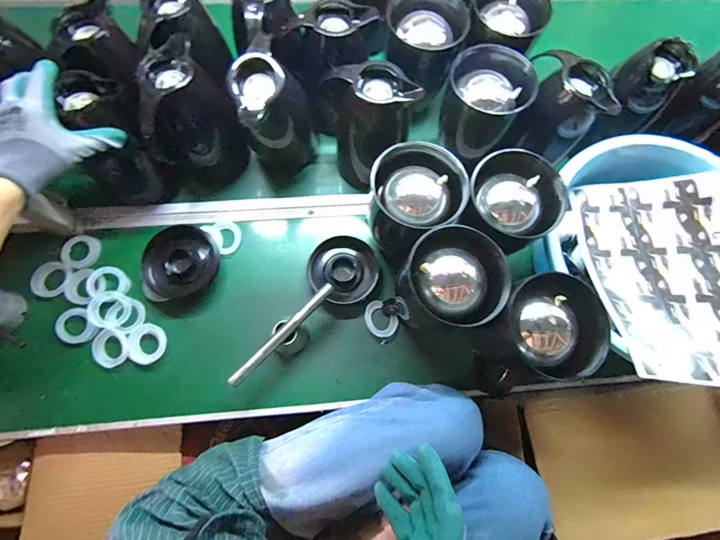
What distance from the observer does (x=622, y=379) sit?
58.4 cm

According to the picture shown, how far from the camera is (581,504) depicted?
50.5 cm

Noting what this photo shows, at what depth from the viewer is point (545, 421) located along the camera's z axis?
1.754ft

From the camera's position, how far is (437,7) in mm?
563

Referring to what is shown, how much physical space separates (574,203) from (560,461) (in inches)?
16.58

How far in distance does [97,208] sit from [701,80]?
1.070 meters

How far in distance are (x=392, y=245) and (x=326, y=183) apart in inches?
8.21

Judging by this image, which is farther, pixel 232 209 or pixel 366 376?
pixel 232 209

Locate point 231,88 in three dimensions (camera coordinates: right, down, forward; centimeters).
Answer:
(-17.8, -25.2, 47.8)

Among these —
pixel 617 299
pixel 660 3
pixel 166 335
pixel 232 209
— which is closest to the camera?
pixel 617 299

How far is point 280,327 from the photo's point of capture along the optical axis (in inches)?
20.51

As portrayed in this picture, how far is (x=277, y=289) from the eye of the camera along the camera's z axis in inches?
23.67

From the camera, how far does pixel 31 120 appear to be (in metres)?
0.418

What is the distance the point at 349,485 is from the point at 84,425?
42.0cm

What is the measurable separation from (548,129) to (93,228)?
799 mm

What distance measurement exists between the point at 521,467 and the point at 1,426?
2.470 feet

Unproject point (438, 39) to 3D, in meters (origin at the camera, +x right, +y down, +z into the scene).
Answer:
(0.132, -0.387, 0.578)

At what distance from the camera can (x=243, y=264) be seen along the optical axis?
0.612m

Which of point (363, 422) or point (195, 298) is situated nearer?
point (363, 422)

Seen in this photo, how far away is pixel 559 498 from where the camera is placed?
0.504 m

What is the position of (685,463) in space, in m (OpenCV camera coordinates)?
(0.504, 0.300, 0.532)

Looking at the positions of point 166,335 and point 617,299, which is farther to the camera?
point 166,335

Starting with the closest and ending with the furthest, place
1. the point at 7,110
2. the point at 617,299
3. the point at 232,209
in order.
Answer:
the point at 7,110 → the point at 617,299 → the point at 232,209
